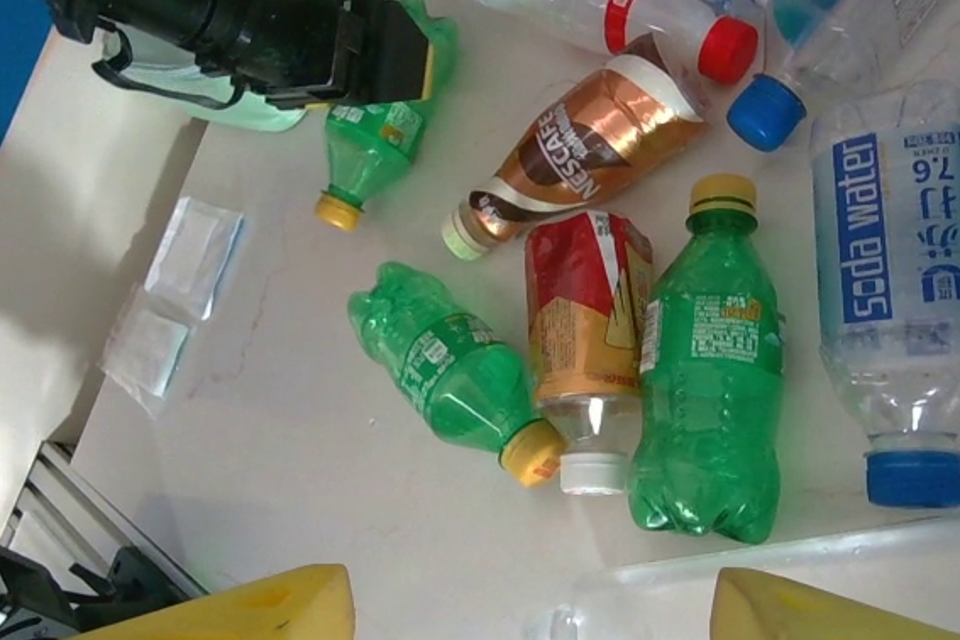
Given the fingertips' 12 cm straight-line range, does the green bottle at [705, 466] lie out of range?
Answer:
Yes.
Gripper needs to line up with the red cap at [727, 51]. Right or left?
Answer:
right
Relative position in the image: is the red cap at [727, 51] right or left of the yellow cap at [532, 454]?
Answer:
right
Which way in the image should the gripper move, vertically, to back off from the red cap at [727, 51]? Reply with up or down.
Answer:
down
